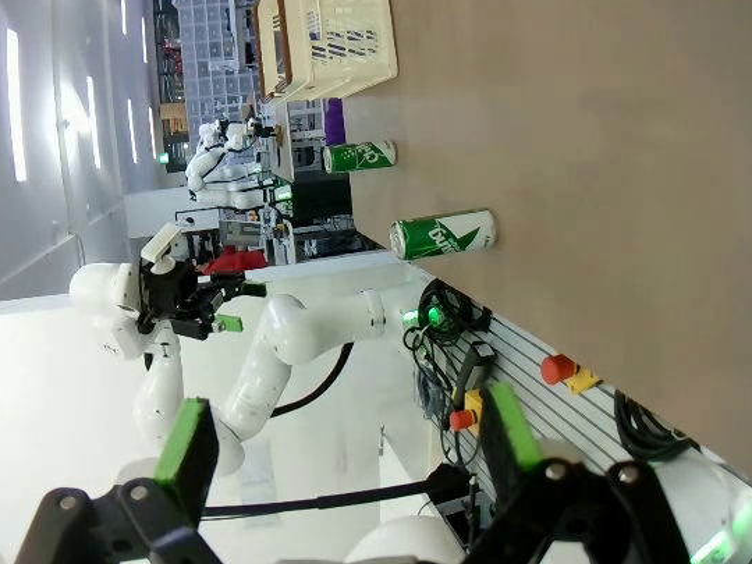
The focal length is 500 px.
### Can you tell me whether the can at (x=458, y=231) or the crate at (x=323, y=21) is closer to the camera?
can

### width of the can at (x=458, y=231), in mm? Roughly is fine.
49

